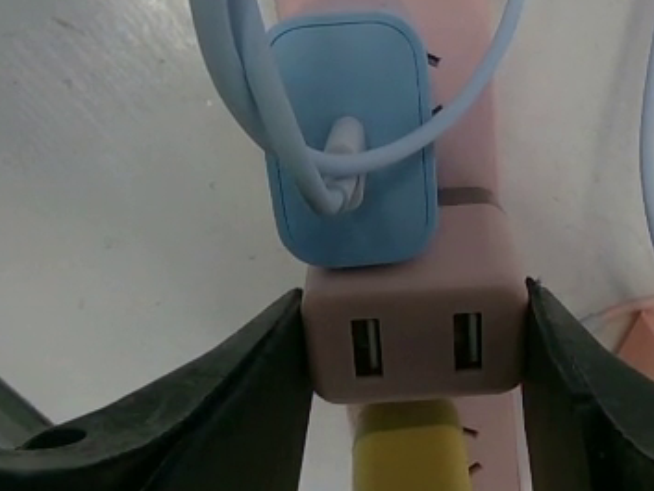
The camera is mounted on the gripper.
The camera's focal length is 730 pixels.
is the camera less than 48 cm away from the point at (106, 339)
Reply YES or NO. YES
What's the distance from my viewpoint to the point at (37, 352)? 22.2 cm
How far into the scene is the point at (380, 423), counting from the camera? 17.8 cm
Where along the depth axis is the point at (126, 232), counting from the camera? 20.5 cm
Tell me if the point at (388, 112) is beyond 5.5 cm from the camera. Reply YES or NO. YES
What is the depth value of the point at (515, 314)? 12.6 cm
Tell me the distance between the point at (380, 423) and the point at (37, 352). 10.5 cm
